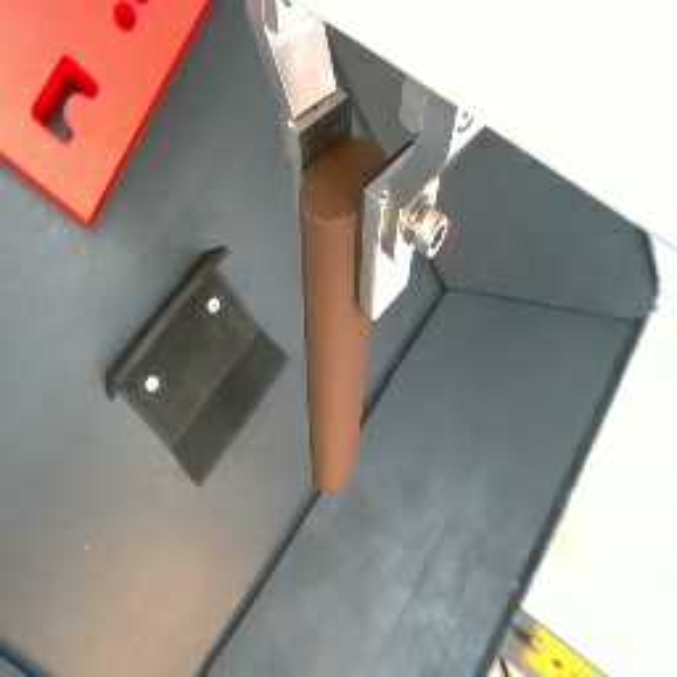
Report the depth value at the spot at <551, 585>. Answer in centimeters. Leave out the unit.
49.9

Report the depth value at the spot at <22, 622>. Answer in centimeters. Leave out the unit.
33.5

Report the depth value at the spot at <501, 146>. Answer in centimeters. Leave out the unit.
44.1

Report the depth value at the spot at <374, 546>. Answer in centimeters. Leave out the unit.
43.6

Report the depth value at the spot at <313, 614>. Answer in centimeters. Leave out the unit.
41.8

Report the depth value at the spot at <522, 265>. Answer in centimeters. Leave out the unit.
49.5

